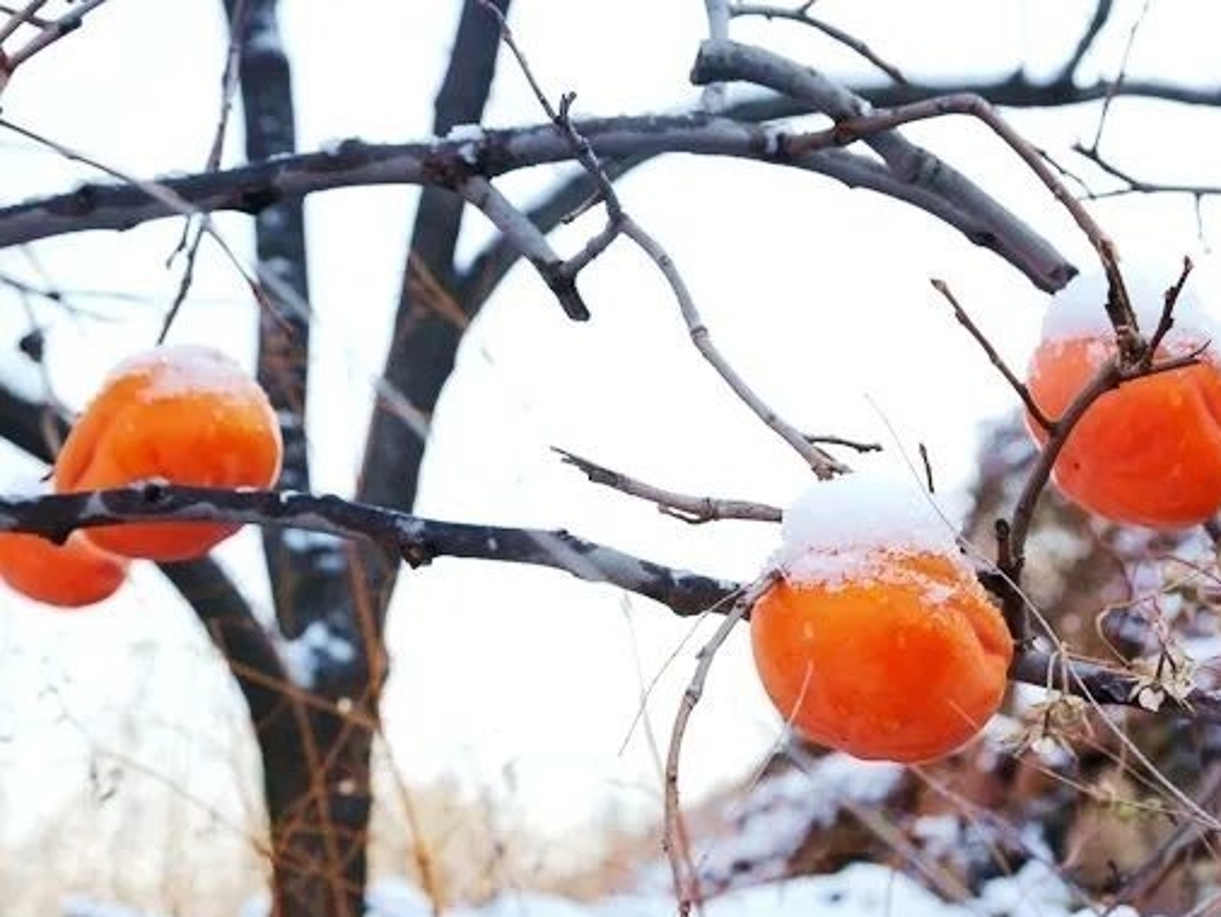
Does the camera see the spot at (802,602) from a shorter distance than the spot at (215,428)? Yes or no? yes
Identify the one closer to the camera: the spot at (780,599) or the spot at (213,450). Looks like the spot at (780,599).
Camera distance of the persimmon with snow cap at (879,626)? I'd estimate 71.1 centimeters.
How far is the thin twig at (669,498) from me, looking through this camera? 72.2 centimeters from the camera.
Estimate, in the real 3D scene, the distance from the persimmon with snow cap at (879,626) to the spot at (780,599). approx 3.5 centimeters
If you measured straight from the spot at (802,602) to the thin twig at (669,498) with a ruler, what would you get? I'd say 4.8 centimeters.
